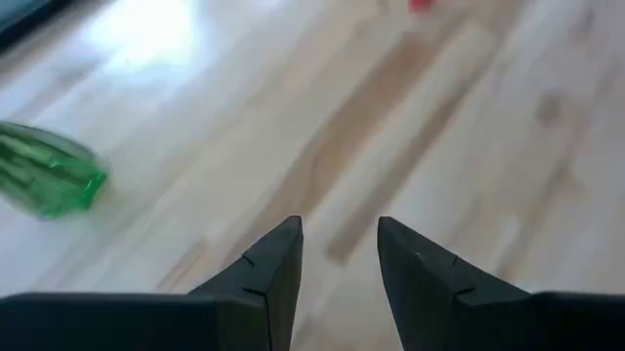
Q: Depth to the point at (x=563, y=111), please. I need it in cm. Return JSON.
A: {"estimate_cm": 28.0}
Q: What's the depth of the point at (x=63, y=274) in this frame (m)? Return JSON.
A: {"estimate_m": 0.237}
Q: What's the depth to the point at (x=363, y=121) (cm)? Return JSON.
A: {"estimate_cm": 28.0}
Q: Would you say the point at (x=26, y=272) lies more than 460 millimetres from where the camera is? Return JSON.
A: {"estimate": false}
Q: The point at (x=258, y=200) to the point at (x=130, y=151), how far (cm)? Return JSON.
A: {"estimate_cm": 12.3}
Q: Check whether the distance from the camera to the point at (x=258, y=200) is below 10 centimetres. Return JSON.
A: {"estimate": false}
